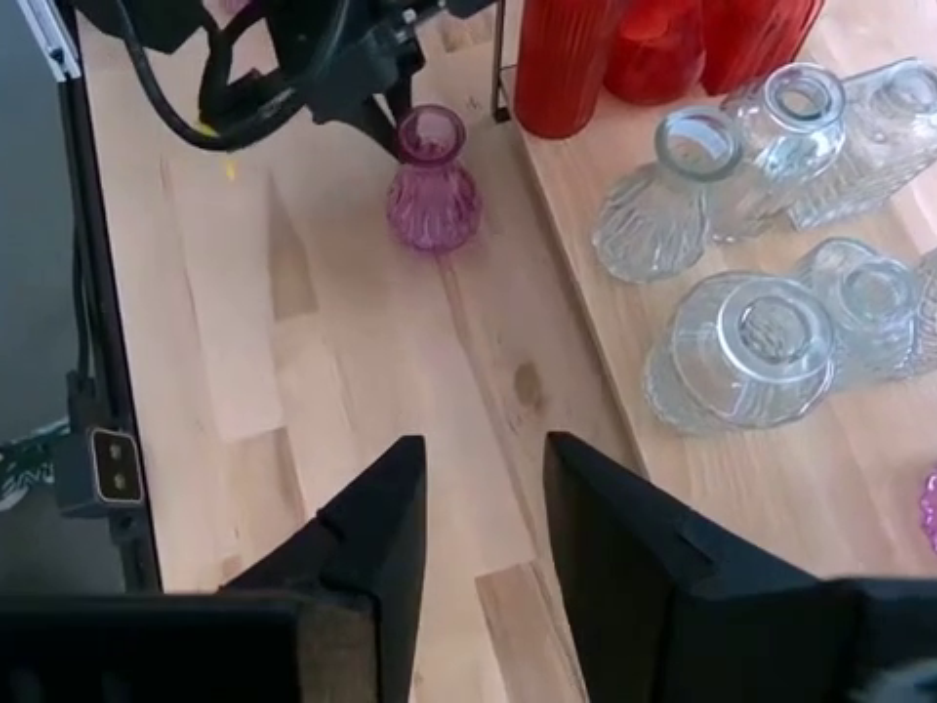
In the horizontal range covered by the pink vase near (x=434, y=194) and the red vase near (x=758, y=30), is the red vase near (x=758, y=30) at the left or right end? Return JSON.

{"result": "right"}

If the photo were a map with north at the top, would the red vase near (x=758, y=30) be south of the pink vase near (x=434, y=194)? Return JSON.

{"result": "no"}

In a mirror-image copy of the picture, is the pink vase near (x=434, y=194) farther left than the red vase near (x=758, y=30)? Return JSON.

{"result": "no"}

